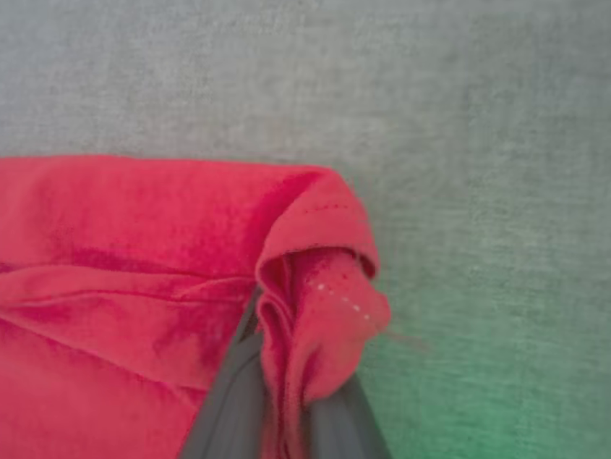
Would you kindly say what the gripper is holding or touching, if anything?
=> The gripper is holding a bunched-up part of a red or pink cloth item.
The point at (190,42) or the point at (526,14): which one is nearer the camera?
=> Of the point at (190,42) and the point at (526,14), the lower depth value goes to the point at (526,14).
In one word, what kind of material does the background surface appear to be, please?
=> Fabric
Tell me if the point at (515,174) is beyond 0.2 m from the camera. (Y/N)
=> N
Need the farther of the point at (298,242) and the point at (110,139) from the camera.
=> Between the point at (298,242) and the point at (110,139), the greater distance from the camera belongs to the point at (110,139).
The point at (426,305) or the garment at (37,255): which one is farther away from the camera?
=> When the point at (426,305) and the garment at (37,255) are compared by camera distance, the farther is the garment at (37,255).
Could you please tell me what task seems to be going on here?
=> Folding or moving cloth
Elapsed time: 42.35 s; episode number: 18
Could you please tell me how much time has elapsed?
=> 42.35 seconds
